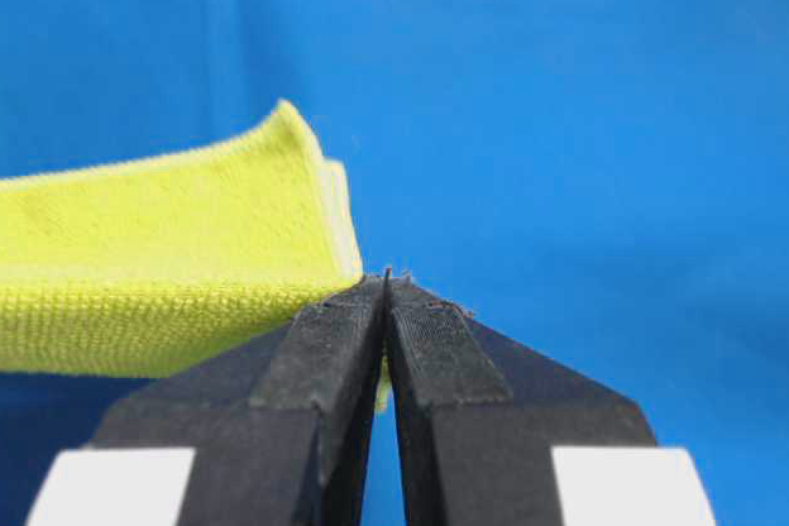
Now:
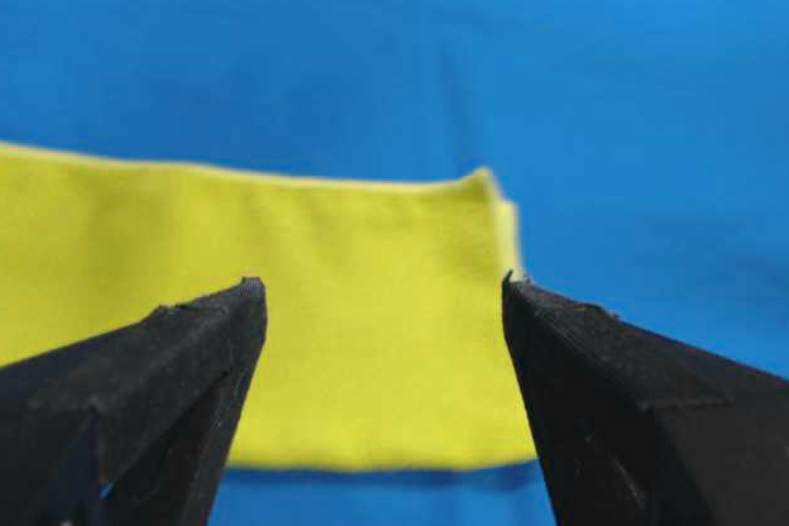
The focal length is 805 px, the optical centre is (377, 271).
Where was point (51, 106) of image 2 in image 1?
out of view
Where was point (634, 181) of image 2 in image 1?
[530, 161]
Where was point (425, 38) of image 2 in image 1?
out of view
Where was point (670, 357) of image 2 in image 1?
on the gripper
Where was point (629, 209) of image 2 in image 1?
[523, 216]
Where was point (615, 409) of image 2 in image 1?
on the gripper
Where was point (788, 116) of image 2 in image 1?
[770, 9]
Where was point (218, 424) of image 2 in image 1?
on the gripper
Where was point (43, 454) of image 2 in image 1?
on the gripper
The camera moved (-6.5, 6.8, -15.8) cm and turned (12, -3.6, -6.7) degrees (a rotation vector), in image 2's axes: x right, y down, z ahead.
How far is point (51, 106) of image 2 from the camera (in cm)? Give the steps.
In image 1: out of view, so can't triangulate
Depth by eye ≈ 39.6 cm
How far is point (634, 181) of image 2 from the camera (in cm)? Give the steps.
In image 1: (530, 161)
Lens distortion: small
Corrected for the turn = (530, 161) rotated by (-12, 3.6, 6.7) degrees = (584, 351)
Shift in y = 351 - 181 = 170 px
Pixels from centre = 351 - 271 = 80 px
Depth = (focal length * move down - pixels from centre * move ahead) / shift = (805 * 6.8 - 80 * (-15.8)) / 170 = (5474 - (-1264)) / 170 = 6738 / 170 = 39.6 cm
